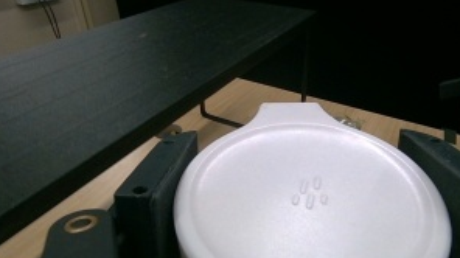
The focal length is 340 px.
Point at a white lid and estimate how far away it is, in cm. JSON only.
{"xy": [310, 212], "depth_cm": 7.2}
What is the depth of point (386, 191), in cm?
7.6
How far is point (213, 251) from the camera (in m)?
0.06
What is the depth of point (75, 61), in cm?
32.2
